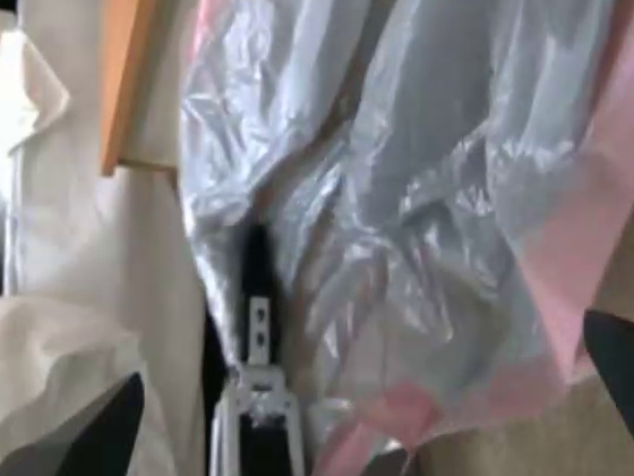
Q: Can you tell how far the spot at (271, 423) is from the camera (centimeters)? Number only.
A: 27.8
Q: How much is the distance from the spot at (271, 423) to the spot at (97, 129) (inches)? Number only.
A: 18.6
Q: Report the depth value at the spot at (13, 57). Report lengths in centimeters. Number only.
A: 63.3
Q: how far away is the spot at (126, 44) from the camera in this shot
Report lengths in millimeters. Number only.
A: 422
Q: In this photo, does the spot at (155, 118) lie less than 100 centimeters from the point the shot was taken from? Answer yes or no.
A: yes
